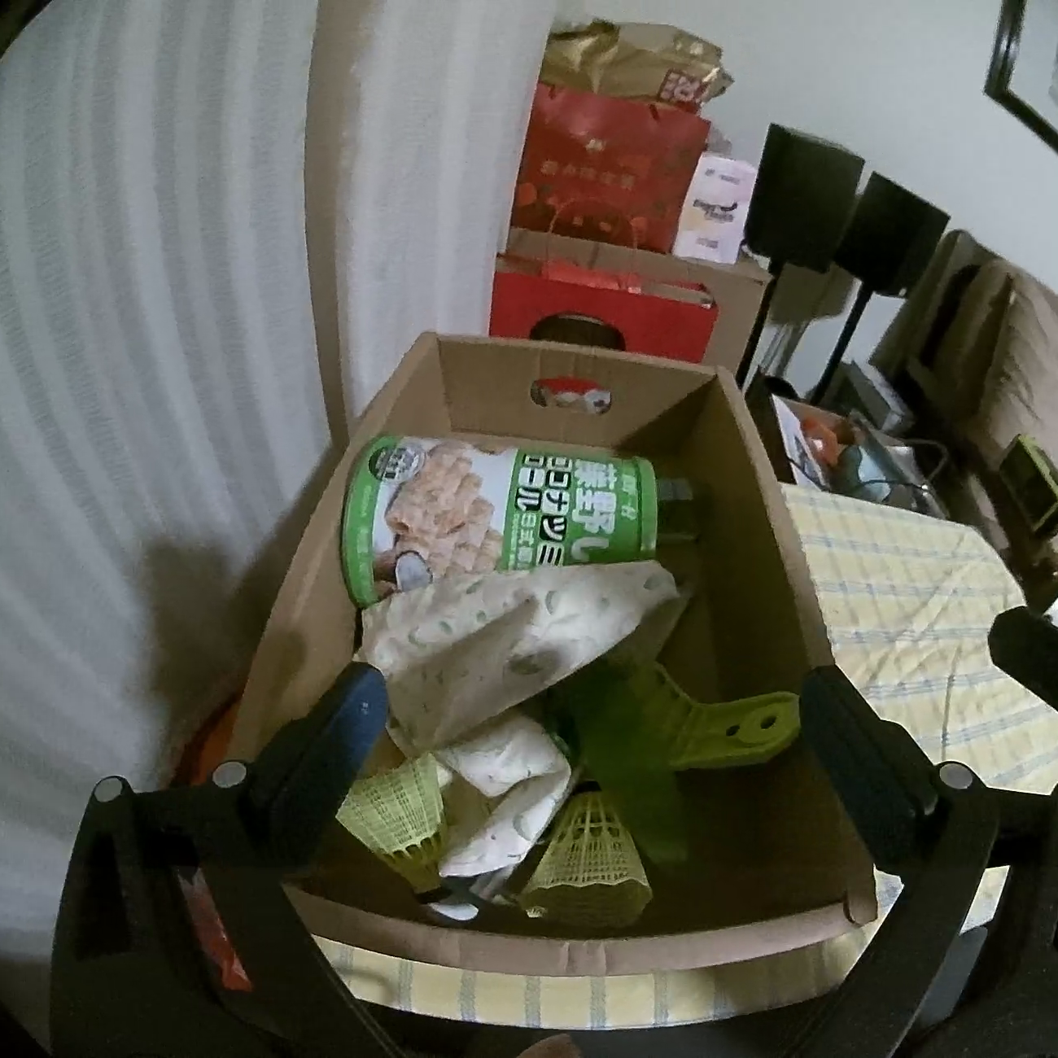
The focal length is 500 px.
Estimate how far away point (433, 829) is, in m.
0.17
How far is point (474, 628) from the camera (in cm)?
18.2
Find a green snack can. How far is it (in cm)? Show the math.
Location: (430, 509)
Opposite edges: (342, 526), (654, 473)
Size in the image = sqrt((654 - 342)^2 + (526 - 473)^2) = 316 px
True size ≈ 13.9 cm
Depth = focal length * true size / size in the image = 500 * 13.9 / 316 = 22.0 cm
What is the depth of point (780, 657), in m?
0.20
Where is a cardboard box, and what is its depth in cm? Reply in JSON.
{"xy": [779, 872], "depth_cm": 15.9}
